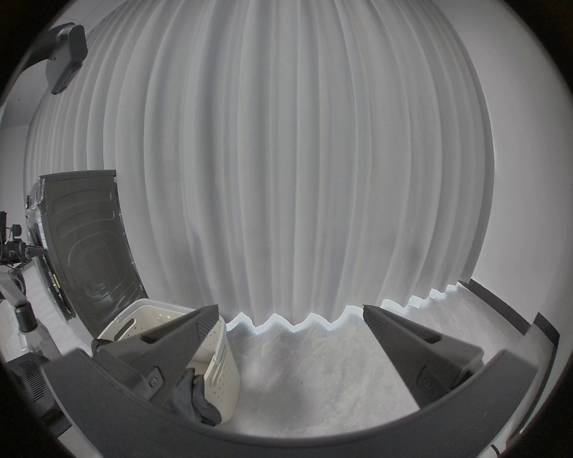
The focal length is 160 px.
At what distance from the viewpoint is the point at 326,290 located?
69.6 centimetres

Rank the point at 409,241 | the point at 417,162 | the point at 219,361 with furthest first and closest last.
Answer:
the point at 409,241 → the point at 417,162 → the point at 219,361

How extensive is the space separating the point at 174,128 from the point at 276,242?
2.166ft

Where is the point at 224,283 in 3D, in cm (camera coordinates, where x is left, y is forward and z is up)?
(28.0, 64.8, -24.4)

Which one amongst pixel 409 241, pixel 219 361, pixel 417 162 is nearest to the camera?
pixel 219 361

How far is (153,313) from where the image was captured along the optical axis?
16.12 inches

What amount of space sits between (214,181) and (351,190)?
0.516 meters

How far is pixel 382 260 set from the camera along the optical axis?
65.1 cm

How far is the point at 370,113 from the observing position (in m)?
0.477

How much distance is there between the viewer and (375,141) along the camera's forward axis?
0.527m

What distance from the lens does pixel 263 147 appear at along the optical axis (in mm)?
518

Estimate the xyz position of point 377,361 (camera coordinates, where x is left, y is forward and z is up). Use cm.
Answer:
(-40.1, 49.1, -58.4)

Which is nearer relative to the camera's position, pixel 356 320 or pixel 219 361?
pixel 219 361

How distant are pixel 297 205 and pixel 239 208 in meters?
0.215

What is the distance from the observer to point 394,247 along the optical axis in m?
0.613

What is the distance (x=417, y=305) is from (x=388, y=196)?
0.784m

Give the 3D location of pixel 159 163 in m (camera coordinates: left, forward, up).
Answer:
(0.523, 0.499, 0.270)

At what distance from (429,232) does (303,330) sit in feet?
2.648

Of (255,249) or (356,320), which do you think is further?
(356,320)

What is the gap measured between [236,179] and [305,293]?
1.839 feet

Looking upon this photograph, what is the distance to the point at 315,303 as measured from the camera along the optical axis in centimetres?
73.6

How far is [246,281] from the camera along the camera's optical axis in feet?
2.111

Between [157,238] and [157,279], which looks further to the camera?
[157,279]
